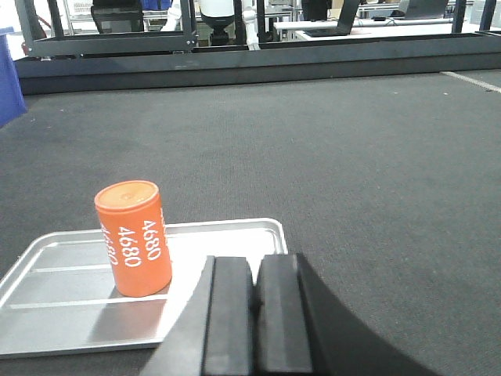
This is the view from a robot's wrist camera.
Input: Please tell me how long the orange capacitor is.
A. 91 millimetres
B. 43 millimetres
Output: A
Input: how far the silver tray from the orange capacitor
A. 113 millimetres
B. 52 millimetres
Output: A
